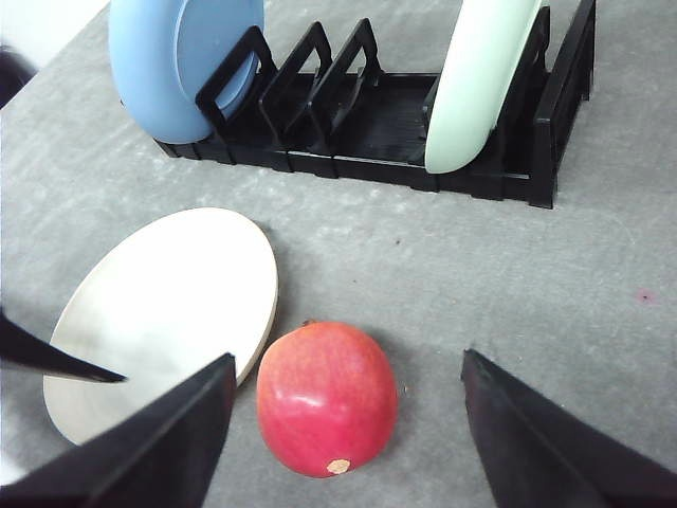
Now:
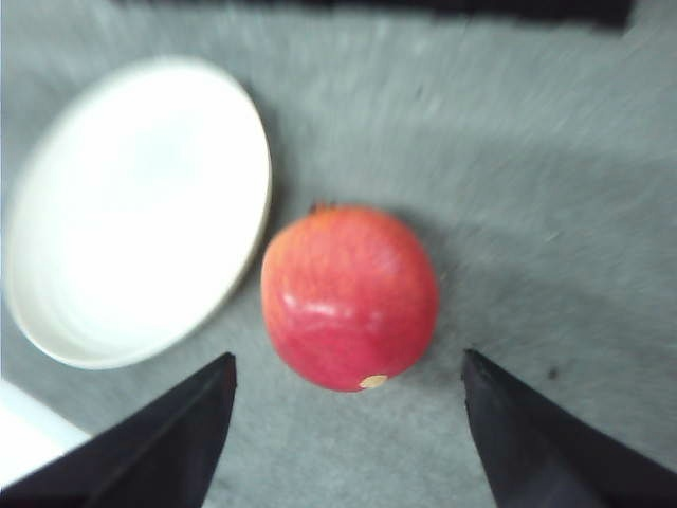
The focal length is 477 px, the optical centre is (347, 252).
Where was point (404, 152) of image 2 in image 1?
[383, 285]
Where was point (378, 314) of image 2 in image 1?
[344, 405]
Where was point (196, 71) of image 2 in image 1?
[229, 214]
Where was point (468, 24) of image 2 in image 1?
[436, 195]
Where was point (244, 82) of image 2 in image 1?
[265, 224]
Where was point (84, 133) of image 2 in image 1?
[131, 254]
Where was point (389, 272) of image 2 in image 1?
[355, 371]
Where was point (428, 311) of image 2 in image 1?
[387, 409]
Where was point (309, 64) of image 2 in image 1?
[316, 214]
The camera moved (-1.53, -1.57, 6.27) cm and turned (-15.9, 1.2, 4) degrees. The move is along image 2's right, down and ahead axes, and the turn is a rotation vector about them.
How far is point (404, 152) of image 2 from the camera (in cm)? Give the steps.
Same point in image 1: (383, 285)
Lens distortion: small
Corrected for the turn = (383, 285) rotated by (15.9, -1.2, -4) degrees = (371, 149)
Disparity in x = 371 − 404 = -33 px
Pixels from centre = 371 − 347 = 24 px
Depth = (focal length × move right − pixels from centre × move ahead) / disparity = (477 × (-1.53) − 24 × 6.27) / (-33) = (-729.81 − 150.48) / (-33) = -880.29 / (-33) = 26.7 cm
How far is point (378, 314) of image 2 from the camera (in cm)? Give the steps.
Same point in image 1: (344, 405)
Lens distortion: small
Corrected for the turn = (344, 405) rotated by (15.9, -1.2, -4) degrees = (340, 268)
Disparity in y = 268 − 314 = -46 px
Pixels from centre = 268 − 252 = 16 px
Depth = (focal length × move down − pixels from centre × move ahead) / disparity = (477 × (-1.57) − 16 × 6.27) / (-46) = (-748.89 − 100.32) / (-46) = -849.21 / (-46) = 18.5 cm
